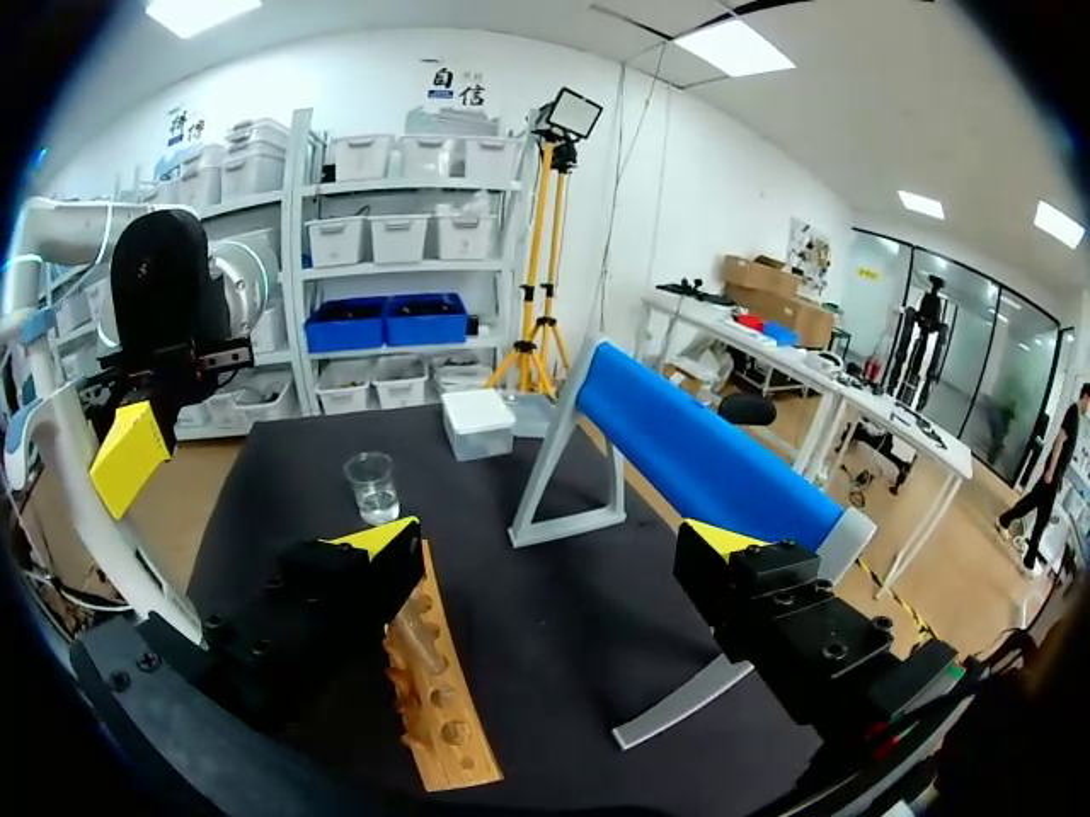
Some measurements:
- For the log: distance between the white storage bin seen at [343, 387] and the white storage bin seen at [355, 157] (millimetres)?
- It comes to 1215 mm.
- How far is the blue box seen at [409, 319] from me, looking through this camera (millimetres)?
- About 1605 mm.
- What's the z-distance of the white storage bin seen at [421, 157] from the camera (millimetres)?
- Somewhere near 1365 mm.
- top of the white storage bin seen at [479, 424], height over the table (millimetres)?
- It reaches 65 mm.
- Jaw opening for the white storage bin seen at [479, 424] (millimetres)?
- Probably around 116 mm.
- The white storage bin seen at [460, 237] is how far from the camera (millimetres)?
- 1557 mm or so.
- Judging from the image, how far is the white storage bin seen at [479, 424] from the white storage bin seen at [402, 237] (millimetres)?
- Around 1292 mm.
